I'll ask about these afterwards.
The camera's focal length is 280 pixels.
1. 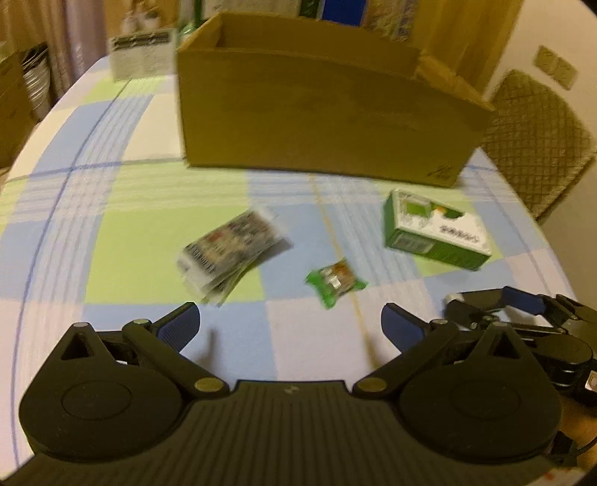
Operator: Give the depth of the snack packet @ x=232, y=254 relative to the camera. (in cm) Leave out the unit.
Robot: 19.9
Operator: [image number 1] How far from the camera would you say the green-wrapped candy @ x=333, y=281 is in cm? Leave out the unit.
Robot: 21.3
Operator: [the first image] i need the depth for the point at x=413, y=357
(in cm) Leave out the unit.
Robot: 7.1
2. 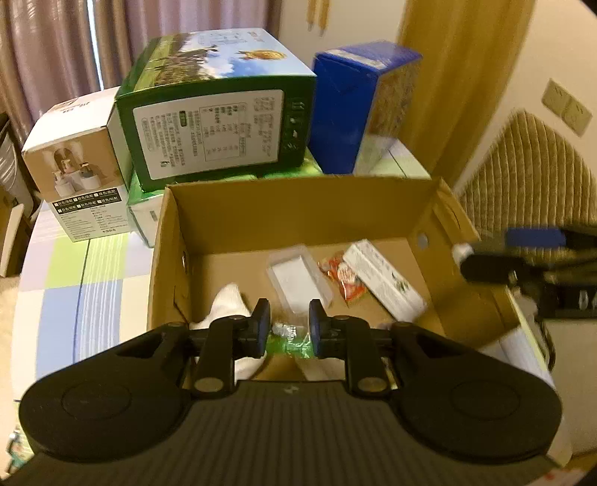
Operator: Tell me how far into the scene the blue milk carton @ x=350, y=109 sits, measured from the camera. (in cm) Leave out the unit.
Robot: 32.9
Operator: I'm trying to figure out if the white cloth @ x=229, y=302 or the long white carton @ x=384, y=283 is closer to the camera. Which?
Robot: white cloth
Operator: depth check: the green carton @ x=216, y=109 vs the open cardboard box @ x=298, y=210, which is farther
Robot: open cardboard box
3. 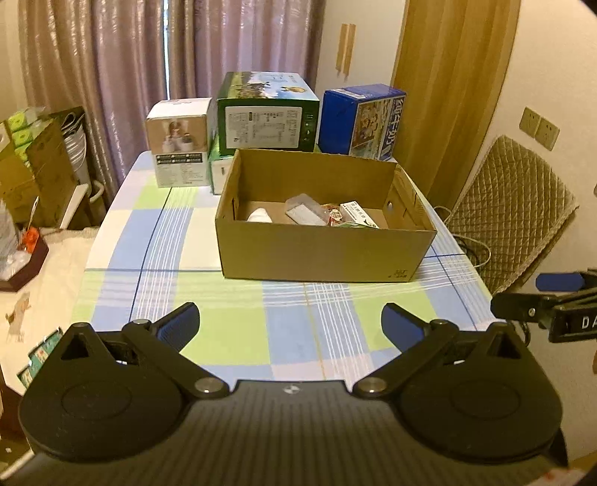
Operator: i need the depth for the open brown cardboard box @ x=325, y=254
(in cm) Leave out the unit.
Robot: 42.3
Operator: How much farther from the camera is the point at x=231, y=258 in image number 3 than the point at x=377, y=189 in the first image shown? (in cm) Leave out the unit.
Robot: 11.9
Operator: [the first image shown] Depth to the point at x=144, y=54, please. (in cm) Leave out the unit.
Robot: 36.1
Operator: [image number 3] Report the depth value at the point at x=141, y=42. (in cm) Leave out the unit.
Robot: 103.3
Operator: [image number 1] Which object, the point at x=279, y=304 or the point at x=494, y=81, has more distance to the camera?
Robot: point at x=494, y=81
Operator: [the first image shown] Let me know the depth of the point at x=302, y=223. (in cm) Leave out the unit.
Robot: 26.0
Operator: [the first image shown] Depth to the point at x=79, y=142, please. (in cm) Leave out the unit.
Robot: 28.0
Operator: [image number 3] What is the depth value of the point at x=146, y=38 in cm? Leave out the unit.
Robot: 103.2
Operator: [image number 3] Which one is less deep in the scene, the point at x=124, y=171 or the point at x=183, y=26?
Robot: point at x=183, y=26
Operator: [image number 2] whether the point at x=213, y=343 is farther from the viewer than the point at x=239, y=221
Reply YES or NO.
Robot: NO
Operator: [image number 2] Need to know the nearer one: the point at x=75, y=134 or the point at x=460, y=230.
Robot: point at x=75, y=134
